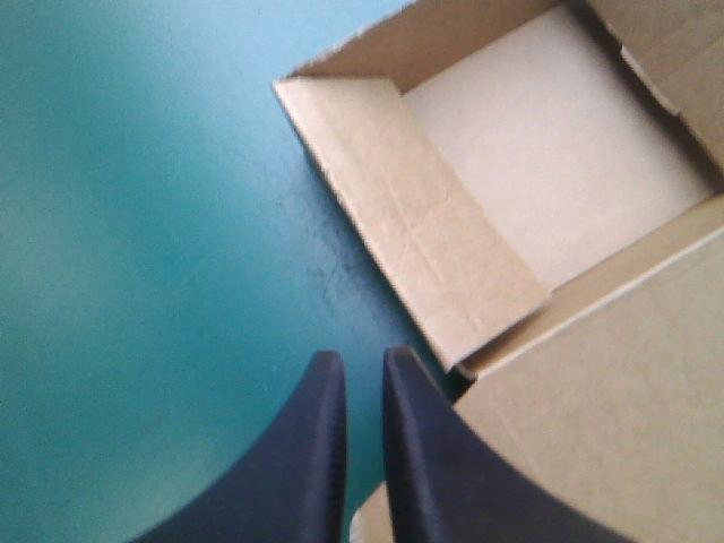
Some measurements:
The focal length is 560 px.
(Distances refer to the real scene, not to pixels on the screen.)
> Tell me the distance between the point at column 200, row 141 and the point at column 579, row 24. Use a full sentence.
Measured point to point, the point at column 200, row 141 and the point at column 579, row 24 are 274 mm apart.
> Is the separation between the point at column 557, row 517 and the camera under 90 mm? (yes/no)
yes
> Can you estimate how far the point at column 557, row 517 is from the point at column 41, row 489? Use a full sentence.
Taking depth into account, the point at column 41, row 489 and the point at column 557, row 517 are 403 mm apart.
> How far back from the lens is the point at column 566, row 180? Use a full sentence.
Seen from the camera, the point at column 566, row 180 lies at a depth of 360 mm.
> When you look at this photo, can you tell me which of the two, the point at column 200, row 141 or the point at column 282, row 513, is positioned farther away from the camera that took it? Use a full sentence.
Of the point at column 200, row 141 and the point at column 282, row 513, the camera is farther from the point at column 200, row 141.
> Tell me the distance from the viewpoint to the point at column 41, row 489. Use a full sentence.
The point at column 41, row 489 sits 368 mm from the camera.
